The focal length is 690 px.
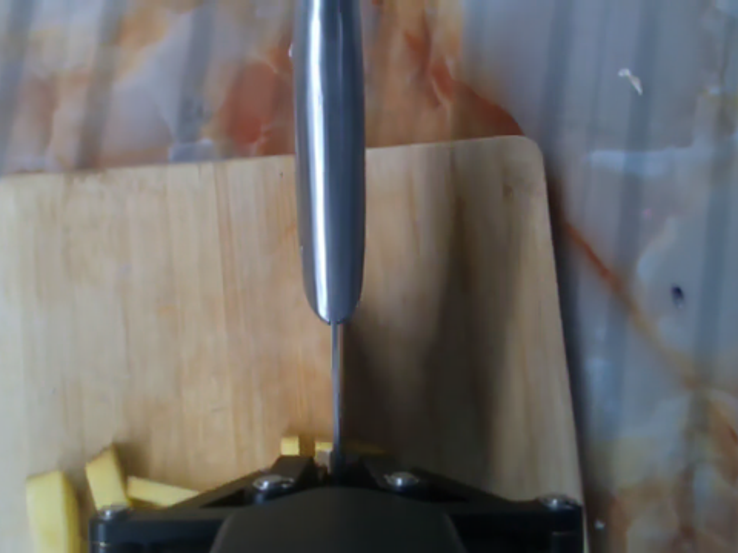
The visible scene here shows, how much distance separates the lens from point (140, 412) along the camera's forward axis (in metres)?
0.276

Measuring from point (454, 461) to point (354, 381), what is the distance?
0.052 metres

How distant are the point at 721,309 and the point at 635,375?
4.9cm

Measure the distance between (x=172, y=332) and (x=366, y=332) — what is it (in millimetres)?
79

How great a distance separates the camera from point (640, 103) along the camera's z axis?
317 millimetres

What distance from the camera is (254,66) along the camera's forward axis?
307mm

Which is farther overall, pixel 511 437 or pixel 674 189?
pixel 674 189

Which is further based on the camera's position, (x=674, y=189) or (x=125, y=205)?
(x=674, y=189)

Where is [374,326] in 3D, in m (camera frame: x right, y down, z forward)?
(0.002, 0.021, 0.285)

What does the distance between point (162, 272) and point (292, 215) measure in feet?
0.190

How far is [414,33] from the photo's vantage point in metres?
0.313

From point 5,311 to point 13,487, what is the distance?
0.069 metres

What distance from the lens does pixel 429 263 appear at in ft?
0.947

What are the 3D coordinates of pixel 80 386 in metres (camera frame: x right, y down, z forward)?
(-0.115, 0.044, 0.275)

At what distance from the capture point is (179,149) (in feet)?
0.994

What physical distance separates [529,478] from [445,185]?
12.5cm

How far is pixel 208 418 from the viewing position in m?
0.278

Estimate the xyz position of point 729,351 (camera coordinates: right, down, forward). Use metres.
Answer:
(0.158, 0.033, 0.312)

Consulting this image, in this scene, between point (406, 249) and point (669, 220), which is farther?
point (669, 220)

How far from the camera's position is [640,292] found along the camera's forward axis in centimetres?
31.1

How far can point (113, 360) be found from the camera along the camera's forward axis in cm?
27.6
